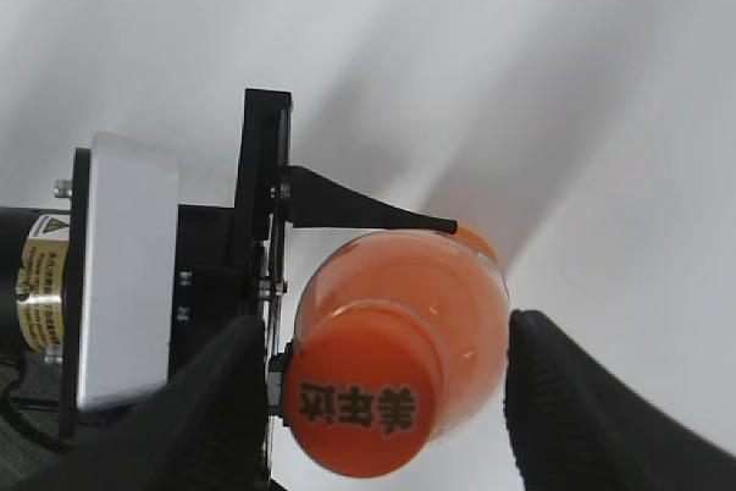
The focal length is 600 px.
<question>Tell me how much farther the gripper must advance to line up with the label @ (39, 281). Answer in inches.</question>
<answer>3.8 inches from the fingertips.</answer>
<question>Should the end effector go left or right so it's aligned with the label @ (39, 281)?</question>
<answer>I'm going with left.</answer>
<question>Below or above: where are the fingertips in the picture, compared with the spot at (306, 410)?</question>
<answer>In the picture, the fingertips are above the spot at (306, 410).</answer>
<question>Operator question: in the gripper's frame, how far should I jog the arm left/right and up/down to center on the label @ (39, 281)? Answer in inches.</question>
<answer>It's 4.9 inches to the left and 1.3 inches down.</answer>
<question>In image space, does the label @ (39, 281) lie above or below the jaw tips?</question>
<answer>The label @ (39, 281) appears above the jaw tips in the shot.</answer>
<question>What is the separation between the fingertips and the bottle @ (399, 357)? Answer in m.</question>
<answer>Close to 0.011 metres.</answer>
